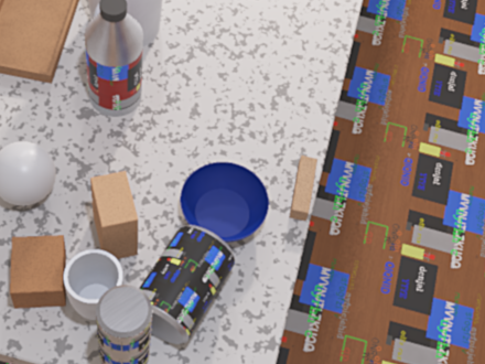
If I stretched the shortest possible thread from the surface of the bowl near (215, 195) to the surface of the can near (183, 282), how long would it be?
approximately 0.8cm
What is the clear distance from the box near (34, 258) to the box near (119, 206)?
approximately 3.8cm
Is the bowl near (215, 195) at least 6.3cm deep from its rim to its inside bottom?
nope
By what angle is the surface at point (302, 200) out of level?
approximately 0 degrees
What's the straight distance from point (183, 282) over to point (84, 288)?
approximately 12.5cm
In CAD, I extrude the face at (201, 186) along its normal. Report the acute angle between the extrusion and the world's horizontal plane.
approximately 39 degrees
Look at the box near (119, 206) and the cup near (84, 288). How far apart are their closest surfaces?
approximately 2.0cm
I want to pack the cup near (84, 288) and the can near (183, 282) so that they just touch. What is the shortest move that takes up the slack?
approximately 1.1cm
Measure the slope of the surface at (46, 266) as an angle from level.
approximately 0 degrees
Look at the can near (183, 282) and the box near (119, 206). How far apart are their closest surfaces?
approximately 3.1cm
